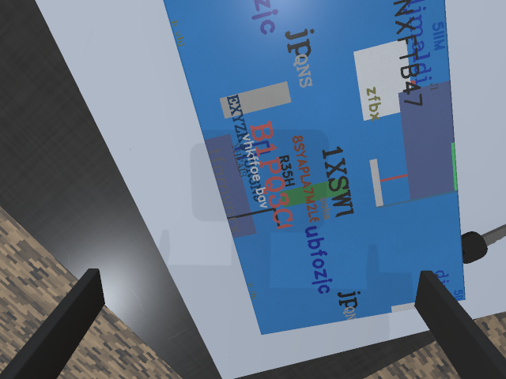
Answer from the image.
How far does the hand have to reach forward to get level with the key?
10.9 centimeters
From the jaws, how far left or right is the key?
13.7 centimeters right
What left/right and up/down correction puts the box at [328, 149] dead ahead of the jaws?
2.8 centimeters right / 2.8 centimeters up
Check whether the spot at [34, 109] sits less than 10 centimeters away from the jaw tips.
No
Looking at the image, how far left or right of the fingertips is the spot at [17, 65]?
13.6 centimeters left
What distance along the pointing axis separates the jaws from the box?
5.4 centimeters
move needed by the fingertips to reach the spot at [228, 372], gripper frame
2.2 centimeters left / 15.6 centimeters down / 11.4 centimeters forward
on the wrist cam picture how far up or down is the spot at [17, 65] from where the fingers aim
6.0 centimeters up
